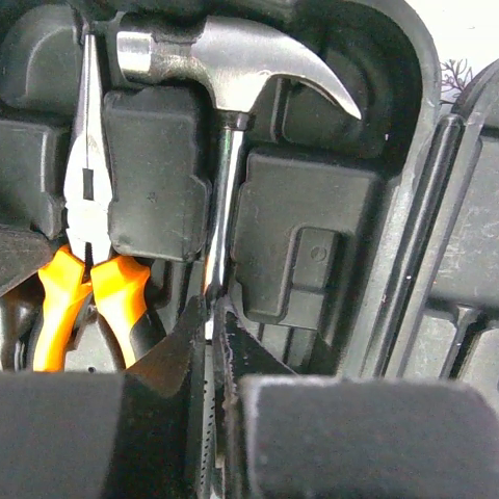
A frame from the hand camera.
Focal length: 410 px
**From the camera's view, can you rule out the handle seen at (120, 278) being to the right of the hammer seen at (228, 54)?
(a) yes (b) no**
a

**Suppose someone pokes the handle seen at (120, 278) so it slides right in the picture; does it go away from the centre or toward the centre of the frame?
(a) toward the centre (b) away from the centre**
a

